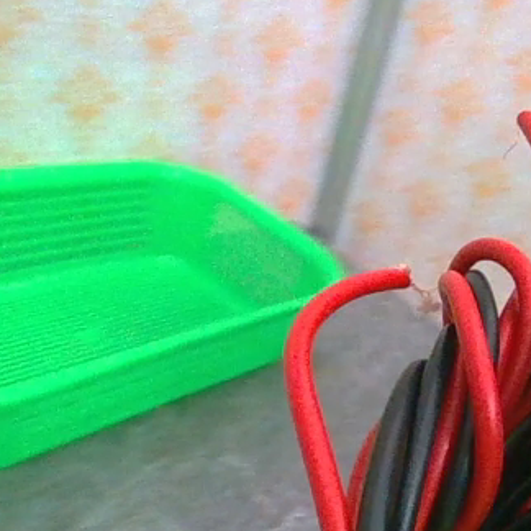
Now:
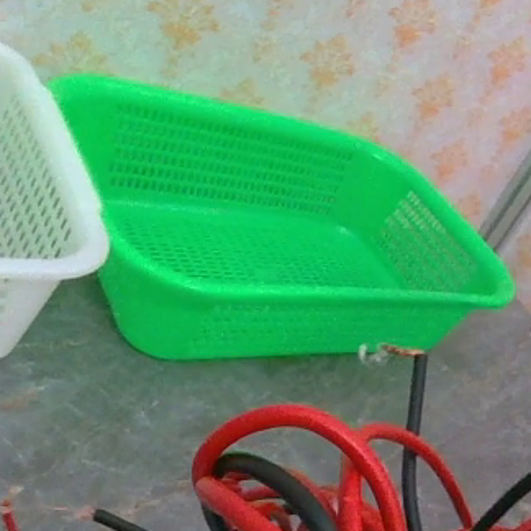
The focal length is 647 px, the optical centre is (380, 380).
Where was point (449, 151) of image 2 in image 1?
[252, 145]
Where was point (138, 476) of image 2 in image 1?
out of view
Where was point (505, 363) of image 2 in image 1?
[366, 342]
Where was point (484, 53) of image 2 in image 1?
[250, 39]
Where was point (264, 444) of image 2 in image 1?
[127, 521]
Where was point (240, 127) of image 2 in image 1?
[11, 191]
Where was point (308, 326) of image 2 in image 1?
[138, 387]
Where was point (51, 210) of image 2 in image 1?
out of view
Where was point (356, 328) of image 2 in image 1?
[192, 369]
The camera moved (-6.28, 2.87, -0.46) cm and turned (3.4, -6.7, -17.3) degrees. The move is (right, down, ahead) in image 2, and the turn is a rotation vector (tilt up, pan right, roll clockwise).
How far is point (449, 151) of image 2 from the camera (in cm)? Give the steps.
Match in image 1: (252, 145)
Lens distortion: small
Corrected for the turn = (252, 145) rotated by (-3.4, 6.7, 17.3) degrees = (397, 174)
Shift in x = 397 - 449 = -52 px
Pixels from centre = 397 - 380 = 17 px
Depth = (focal length * move right - pixels from centre * move ahead) / shift = (647 * (-6.28) - 17 * (-0.46)) / (-52) = (-4063.16 - (-7.82)) / (-52) = -4055.34 / (-52) = 78.0 cm
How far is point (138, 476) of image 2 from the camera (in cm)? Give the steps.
Match in image 1: out of view, so can't triangulate
Depth: about 38.3 cm
